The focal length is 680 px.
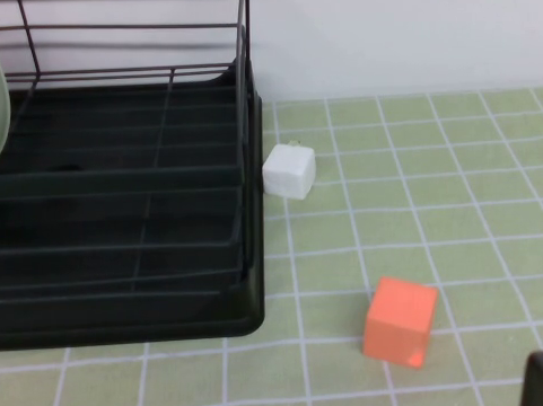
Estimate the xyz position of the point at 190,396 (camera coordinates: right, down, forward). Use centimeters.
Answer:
(-4.8, 11.4, 40.3)

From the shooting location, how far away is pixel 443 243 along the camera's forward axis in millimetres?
496

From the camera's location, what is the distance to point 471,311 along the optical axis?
446 millimetres

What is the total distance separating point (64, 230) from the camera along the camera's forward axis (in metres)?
0.494

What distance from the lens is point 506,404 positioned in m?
0.391

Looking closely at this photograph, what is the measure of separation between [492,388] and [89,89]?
446 mm

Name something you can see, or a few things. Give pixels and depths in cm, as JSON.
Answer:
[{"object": "checked cloth", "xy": [484, 213], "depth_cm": 52.0}]

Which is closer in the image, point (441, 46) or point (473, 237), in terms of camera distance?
point (473, 237)

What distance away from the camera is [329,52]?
2.154ft

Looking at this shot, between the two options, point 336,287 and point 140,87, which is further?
point 140,87

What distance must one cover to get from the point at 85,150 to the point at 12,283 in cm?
15.5

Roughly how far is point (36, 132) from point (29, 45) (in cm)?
10.0

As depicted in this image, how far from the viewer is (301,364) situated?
41.7 cm

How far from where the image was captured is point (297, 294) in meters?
0.462

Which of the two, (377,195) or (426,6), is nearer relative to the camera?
(377,195)

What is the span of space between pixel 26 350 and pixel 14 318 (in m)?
0.021

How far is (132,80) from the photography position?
665mm

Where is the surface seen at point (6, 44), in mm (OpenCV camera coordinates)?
(-242, -145, 647)
